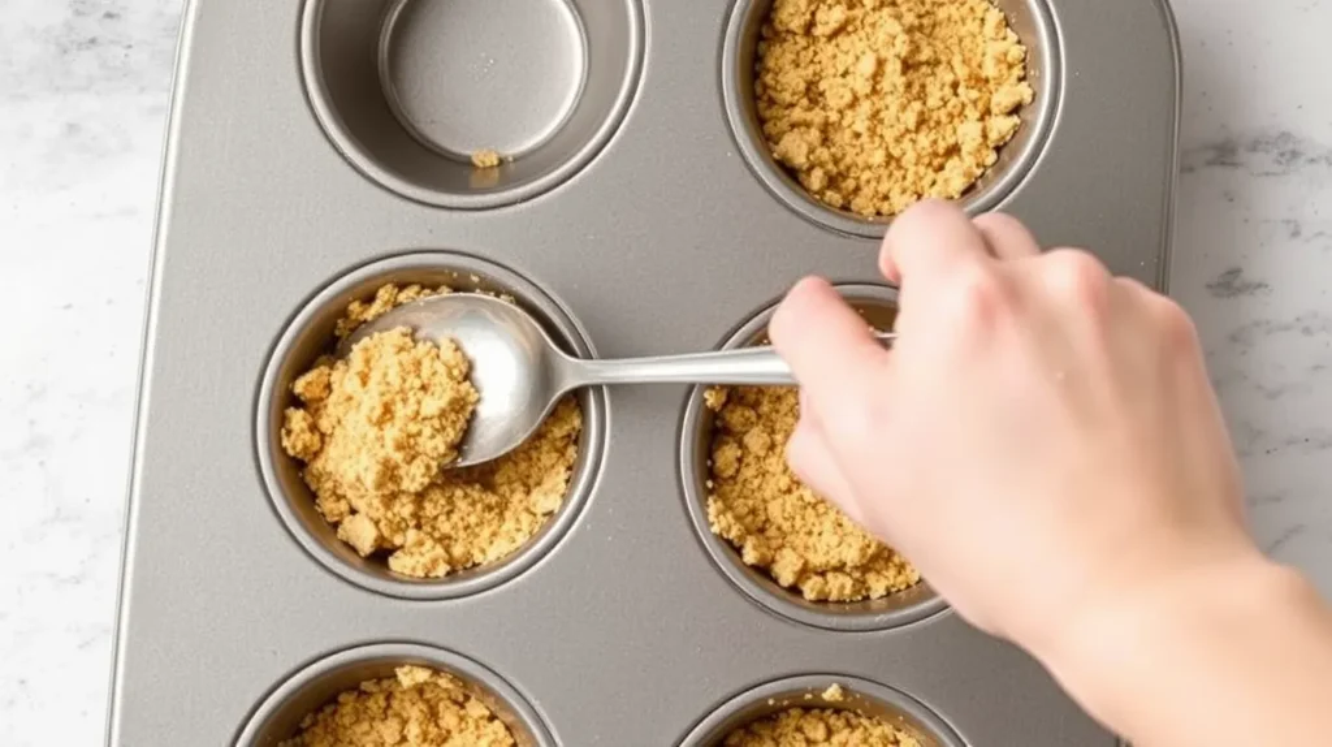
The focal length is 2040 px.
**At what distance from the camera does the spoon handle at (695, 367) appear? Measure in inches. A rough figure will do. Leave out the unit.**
16

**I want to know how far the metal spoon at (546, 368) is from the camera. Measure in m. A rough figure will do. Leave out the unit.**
0.43

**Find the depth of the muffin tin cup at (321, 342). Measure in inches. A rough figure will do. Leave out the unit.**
17

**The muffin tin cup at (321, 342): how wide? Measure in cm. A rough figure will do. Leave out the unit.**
7

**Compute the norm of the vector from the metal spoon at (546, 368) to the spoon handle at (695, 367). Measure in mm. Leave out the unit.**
37

